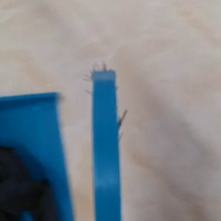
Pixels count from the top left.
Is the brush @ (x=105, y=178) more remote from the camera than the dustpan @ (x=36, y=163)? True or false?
False
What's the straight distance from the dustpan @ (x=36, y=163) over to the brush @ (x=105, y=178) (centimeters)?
Straight line: 14.9 cm.
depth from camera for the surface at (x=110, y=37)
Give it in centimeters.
Maybe 30.0 cm.
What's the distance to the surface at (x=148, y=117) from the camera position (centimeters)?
I'd estimate 28.0 cm.
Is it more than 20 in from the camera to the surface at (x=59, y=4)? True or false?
False
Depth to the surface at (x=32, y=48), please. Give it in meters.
Somewhere near 0.284 m.
